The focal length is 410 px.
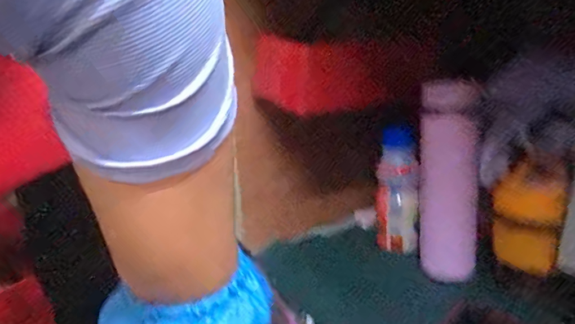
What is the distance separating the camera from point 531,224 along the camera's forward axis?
0.42 metres

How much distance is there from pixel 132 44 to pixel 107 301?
17.7cm

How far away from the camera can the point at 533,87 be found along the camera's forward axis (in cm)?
37.3

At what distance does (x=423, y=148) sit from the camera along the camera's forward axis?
50.5 centimetres

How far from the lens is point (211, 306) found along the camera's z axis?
0.746ft

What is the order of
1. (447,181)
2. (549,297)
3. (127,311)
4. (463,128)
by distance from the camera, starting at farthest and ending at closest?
(447,181) > (463,128) > (549,297) > (127,311)

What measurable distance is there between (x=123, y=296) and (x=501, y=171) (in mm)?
399

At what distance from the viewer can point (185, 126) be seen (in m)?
0.18

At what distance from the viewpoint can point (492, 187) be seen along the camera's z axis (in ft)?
1.50

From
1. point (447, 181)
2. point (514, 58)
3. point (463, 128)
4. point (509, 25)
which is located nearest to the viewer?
point (509, 25)

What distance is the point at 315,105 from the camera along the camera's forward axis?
59.3 centimetres

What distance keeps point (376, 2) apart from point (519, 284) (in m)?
0.33

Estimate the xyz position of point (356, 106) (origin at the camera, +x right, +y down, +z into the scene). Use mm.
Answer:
(93, -75, 553)

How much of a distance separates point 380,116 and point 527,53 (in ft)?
0.69

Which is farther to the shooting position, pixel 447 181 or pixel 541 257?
pixel 447 181

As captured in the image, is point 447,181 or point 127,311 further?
point 447,181

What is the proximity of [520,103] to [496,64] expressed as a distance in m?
0.06

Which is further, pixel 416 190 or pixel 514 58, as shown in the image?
pixel 416 190

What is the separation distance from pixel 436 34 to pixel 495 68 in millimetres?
63

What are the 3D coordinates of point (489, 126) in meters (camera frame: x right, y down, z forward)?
(0.217, -0.038, 0.442)

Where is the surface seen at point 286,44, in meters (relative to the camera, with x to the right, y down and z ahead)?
(-0.001, -0.157, 0.551)

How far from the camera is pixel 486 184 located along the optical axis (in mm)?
463

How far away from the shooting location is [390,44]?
1.479 ft
